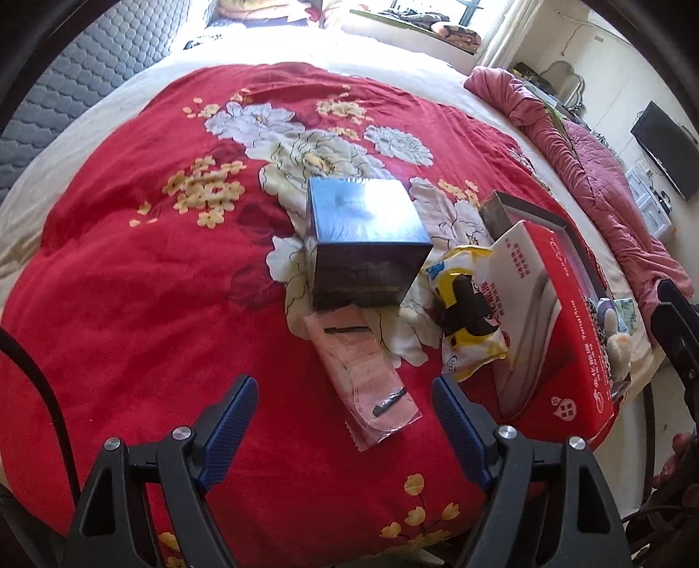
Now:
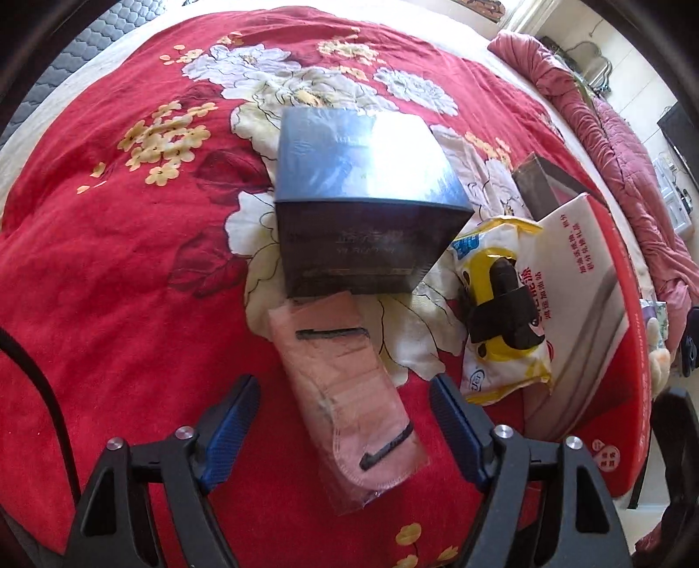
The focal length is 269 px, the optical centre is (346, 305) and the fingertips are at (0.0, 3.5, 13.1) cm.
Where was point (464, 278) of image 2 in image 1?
[436, 292]
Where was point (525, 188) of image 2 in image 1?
[490, 221]
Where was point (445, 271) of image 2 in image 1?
[422, 289]
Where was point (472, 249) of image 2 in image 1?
[440, 271]
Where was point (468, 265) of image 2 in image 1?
[438, 283]
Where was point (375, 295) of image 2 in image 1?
[374, 308]
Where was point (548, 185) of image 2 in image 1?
[507, 216]
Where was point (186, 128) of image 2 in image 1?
[223, 182]
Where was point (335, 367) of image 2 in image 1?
[352, 351]
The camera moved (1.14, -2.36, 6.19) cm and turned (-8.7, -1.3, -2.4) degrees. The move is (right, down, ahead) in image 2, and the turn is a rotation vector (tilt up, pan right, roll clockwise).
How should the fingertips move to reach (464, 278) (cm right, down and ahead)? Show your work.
Match in image 1: (436, 292)
Lens distortion: too large to triangulate
Depth: about 14.7 cm
Right of the camera: about 6.9 cm
Down from the camera: about -1.6 cm
From the fingertips = (right, down, depth) - fingertips = (6.9, -1.6, 14.7) - (0.0, 3.5, 13.1) = (6.9, -5.1, 1.6) cm
If I closed now, would that point be between the fingertips? no
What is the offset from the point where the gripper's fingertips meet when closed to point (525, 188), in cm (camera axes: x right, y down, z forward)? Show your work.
Match in image 1: (490, 221)
Lens distortion: too large to triangulate
Depth: about 20.9 cm
Right of the camera: about 18.2 cm
Down from the camera: about -11.9 cm
From the fingertips = (right, down, depth) - fingertips = (18.2, -11.9, 20.9) - (0.0, 3.5, 13.1) = (18.2, -15.4, 7.8) cm
If I closed now, would that point be between the fingertips? no
